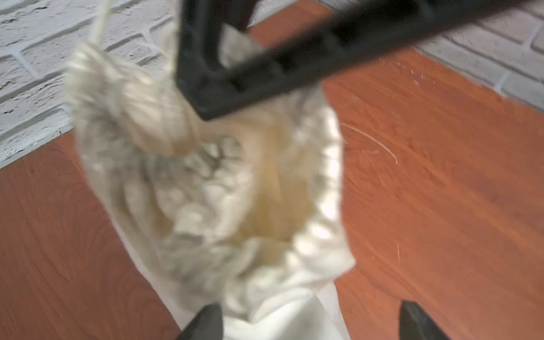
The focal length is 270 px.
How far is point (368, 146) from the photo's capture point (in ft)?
1.34

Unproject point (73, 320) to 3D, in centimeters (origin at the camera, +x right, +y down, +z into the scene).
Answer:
(-21.5, 15.5, 34.8)

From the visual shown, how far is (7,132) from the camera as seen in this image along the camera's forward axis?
0.49m

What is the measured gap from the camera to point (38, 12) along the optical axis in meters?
0.42

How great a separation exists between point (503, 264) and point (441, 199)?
98mm

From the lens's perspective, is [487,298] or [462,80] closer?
[487,298]

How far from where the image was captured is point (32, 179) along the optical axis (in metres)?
0.46

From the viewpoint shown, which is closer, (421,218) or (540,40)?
(421,218)

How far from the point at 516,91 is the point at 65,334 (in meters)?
0.75

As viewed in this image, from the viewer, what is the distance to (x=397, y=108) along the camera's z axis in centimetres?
44.0

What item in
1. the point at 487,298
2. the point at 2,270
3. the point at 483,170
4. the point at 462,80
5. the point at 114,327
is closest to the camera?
the point at 487,298

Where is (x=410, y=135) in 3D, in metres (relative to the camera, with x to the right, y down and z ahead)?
(0.223, -0.050, 0.410)

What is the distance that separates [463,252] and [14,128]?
2.209 feet

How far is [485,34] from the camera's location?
1.440ft

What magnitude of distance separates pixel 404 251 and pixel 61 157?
1.706 feet

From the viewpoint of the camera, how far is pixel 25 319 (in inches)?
14.07

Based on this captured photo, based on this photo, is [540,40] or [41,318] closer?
[41,318]

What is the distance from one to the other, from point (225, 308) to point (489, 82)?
62.0 cm

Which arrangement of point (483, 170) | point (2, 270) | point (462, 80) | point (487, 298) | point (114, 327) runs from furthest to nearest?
point (462, 80)
point (2, 270)
point (483, 170)
point (114, 327)
point (487, 298)

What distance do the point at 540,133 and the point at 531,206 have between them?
0.14 m

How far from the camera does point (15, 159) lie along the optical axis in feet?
1.65

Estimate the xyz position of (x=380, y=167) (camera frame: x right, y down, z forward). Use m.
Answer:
(0.162, -0.003, 0.388)

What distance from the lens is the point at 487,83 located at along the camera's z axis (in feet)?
1.58
